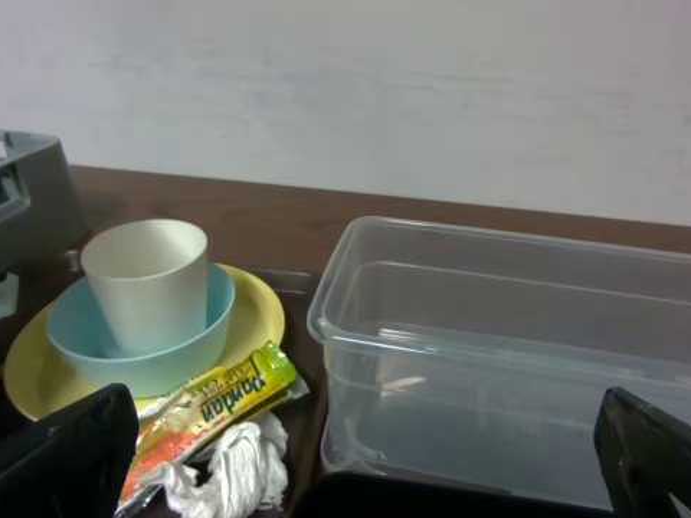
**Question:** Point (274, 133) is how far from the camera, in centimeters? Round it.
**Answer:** 60 centimeters

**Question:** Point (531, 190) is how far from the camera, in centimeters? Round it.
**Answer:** 58 centimeters

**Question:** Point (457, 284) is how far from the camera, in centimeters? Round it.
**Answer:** 33 centimeters

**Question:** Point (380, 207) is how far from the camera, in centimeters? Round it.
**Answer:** 58 centimeters

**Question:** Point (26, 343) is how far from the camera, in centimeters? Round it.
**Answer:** 33 centimeters

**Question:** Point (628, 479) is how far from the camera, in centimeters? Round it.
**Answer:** 8 centimeters

